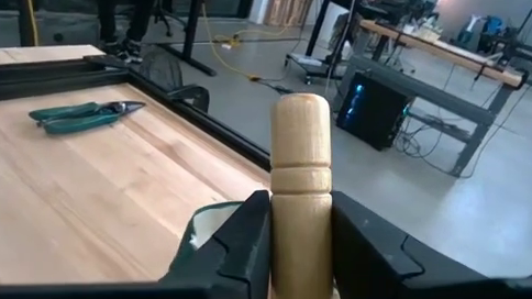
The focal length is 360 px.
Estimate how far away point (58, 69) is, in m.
0.57
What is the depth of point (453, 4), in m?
4.55
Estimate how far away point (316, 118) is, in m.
0.10
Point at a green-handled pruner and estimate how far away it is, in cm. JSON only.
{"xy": [63, 120], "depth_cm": 46.3}
